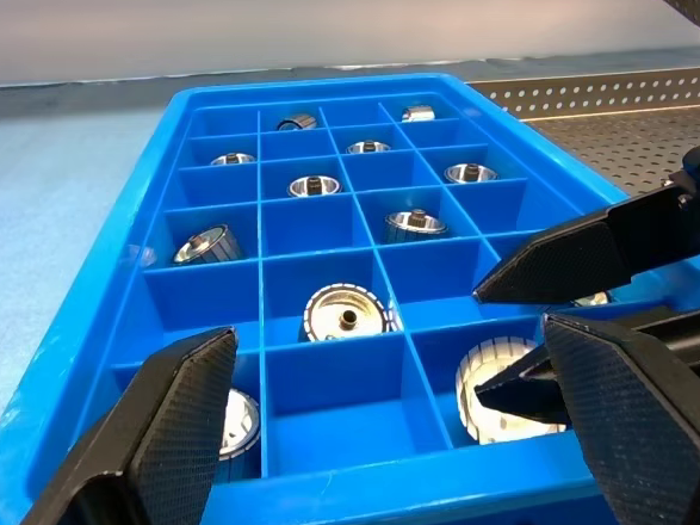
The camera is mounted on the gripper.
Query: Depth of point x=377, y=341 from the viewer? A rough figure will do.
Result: approx. 169 mm
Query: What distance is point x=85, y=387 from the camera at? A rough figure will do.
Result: approx. 133 mm
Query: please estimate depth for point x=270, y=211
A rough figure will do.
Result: approx. 254 mm
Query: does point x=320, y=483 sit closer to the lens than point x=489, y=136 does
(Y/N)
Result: Y
